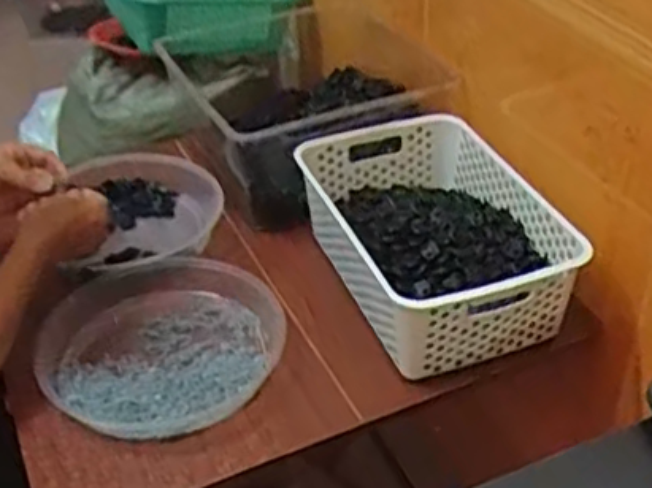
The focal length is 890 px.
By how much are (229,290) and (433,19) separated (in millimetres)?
431

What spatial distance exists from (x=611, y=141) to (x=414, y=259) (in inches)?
8.88

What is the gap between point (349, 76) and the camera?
1261 millimetres

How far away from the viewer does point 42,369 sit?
0.828 m

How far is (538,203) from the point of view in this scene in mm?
925

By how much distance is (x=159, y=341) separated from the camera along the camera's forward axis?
0.935 m

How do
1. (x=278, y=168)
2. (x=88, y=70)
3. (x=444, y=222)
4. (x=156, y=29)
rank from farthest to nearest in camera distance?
(x=156, y=29)
(x=88, y=70)
(x=278, y=168)
(x=444, y=222)

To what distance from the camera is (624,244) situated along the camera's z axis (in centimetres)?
87.4

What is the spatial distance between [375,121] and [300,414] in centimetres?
40.8

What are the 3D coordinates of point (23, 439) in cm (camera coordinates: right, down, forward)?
(-27.0, 17.5, 80.7)

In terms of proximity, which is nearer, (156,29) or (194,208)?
(194,208)

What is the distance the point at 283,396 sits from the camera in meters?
0.840

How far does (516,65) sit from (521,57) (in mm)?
12

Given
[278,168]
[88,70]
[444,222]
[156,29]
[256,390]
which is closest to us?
[256,390]

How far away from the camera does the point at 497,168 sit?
1010 millimetres

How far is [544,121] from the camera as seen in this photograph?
112.6cm

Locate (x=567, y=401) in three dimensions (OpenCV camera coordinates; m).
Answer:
(0.259, 0.170, 0.951)

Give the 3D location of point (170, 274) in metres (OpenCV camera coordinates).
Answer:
(-0.171, 0.034, 0.994)

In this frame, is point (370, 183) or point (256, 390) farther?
point (370, 183)

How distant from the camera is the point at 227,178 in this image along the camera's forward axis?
1.110 m

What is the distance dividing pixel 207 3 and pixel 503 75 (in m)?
0.605

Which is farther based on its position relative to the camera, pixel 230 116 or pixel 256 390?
pixel 230 116

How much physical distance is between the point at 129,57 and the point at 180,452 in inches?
34.17
